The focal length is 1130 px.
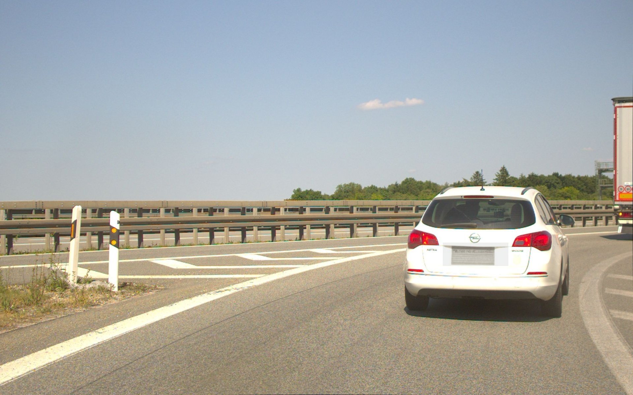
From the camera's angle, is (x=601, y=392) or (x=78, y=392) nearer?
(x=78, y=392)

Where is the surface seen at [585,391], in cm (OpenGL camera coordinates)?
(202, -147, -842)

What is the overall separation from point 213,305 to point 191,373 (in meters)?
4.52

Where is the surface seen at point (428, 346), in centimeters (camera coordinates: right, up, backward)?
(107, -143, -1061)

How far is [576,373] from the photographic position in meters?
9.36

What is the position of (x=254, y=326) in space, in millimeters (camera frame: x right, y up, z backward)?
(-624, -1375, -11782)

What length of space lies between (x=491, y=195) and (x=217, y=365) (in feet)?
14.0

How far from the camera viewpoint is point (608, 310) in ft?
45.5

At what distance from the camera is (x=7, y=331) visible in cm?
1092

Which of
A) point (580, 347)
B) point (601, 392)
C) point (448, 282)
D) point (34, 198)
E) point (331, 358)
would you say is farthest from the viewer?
point (34, 198)

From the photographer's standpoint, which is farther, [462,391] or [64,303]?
[64,303]

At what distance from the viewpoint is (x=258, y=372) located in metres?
8.92

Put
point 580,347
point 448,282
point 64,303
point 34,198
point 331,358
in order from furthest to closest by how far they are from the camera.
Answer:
1. point 34,198
2. point 64,303
3. point 448,282
4. point 580,347
5. point 331,358

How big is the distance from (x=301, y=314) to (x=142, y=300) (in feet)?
7.44

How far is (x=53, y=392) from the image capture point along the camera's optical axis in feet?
25.7

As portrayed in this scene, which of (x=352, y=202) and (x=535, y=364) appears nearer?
(x=535, y=364)

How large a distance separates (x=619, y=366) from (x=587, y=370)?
0.40 meters

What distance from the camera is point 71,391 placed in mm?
7910

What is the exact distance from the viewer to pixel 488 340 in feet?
36.6

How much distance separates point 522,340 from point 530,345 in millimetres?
123

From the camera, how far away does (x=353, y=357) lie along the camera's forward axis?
9824 mm

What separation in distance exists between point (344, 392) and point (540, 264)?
417cm

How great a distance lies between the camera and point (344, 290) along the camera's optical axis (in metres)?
15.6
